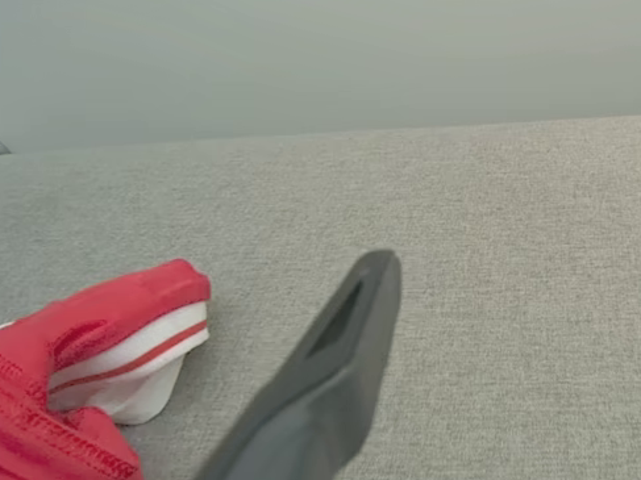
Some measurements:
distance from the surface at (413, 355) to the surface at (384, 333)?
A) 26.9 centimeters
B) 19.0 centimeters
B

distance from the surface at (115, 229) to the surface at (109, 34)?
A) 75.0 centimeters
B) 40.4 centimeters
B

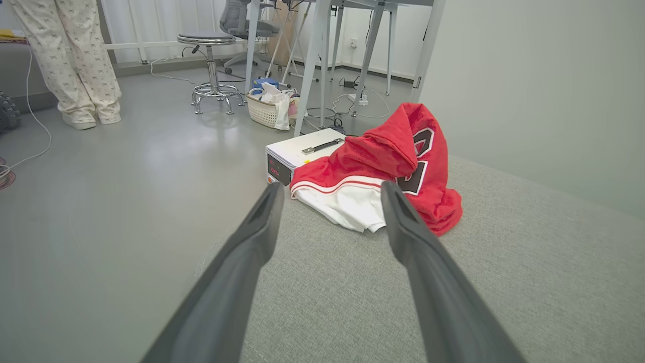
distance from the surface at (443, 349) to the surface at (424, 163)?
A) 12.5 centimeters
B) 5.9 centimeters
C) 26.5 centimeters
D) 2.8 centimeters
C

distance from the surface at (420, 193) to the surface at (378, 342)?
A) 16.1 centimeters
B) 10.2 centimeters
A

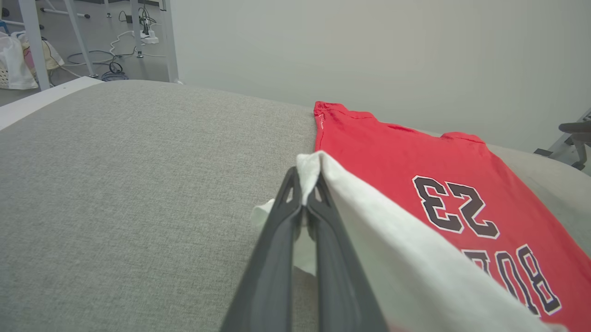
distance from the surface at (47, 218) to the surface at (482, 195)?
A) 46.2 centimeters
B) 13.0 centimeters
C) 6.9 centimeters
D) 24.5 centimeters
A

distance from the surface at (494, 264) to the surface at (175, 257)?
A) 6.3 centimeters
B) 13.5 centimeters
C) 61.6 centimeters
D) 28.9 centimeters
D

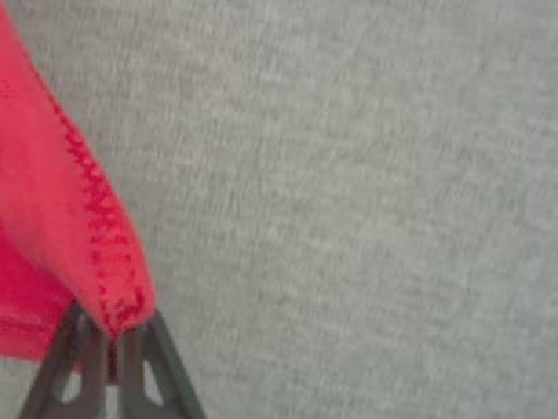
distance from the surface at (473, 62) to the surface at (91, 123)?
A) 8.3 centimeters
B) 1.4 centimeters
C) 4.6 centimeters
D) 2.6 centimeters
A

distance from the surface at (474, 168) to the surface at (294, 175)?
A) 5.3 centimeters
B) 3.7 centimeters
B

